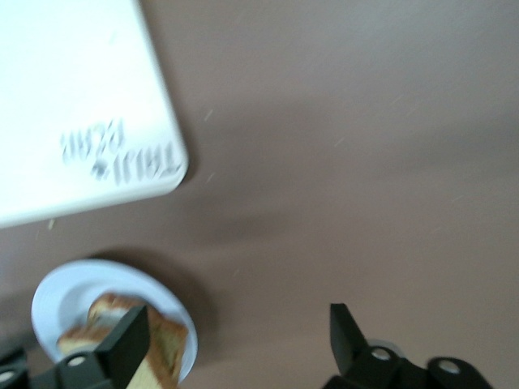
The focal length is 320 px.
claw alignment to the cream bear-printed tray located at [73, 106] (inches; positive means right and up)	-7.3, +5.3
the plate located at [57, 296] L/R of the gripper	left
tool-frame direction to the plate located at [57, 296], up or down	down
